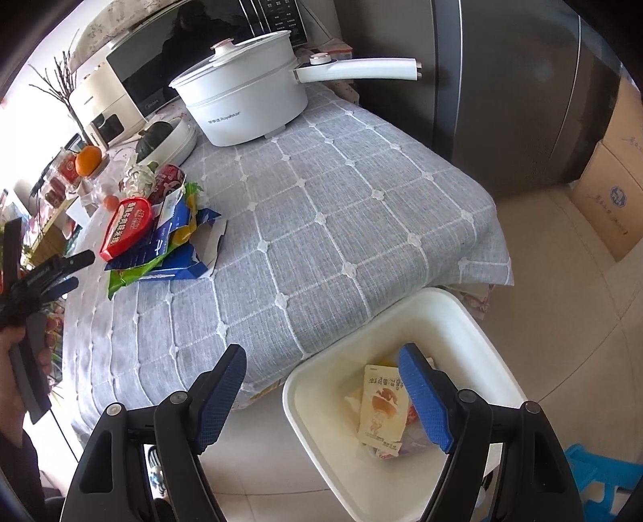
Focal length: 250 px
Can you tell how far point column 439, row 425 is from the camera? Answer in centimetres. 6.6 centimeters, roughly.
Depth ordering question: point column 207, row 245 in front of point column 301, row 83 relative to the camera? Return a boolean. True
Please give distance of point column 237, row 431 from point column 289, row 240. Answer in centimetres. They're about 46.1 centimeters apart.
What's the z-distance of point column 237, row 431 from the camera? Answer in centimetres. That's 46.4 centimeters.
